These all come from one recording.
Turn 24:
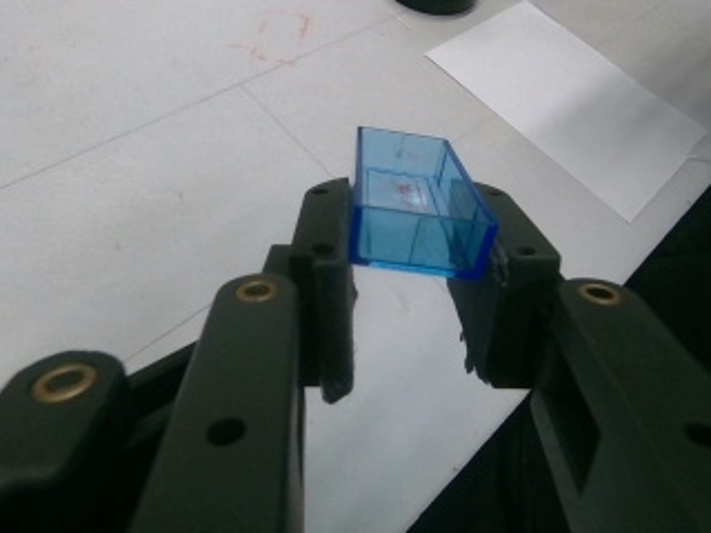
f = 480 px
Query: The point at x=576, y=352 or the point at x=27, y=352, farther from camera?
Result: point at x=27, y=352
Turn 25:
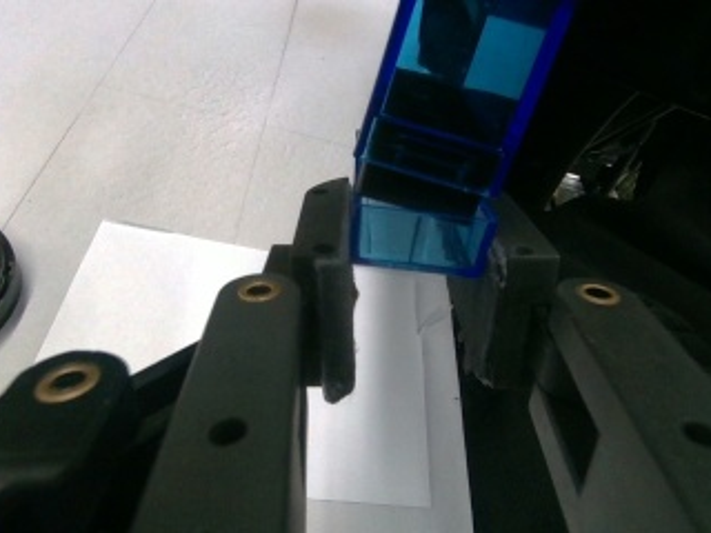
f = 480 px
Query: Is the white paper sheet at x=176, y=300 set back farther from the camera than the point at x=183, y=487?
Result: Yes
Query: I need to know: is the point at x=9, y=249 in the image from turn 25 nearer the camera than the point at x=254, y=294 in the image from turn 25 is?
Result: No
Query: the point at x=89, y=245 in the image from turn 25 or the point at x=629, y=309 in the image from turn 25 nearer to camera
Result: point at x=629, y=309 in the image from turn 25
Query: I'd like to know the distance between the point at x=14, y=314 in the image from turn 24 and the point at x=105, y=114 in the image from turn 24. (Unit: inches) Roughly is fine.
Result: 4
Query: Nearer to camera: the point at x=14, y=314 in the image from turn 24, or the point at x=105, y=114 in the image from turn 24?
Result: point at x=14, y=314 in the image from turn 24
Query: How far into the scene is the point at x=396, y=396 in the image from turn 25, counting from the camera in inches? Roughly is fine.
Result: 8
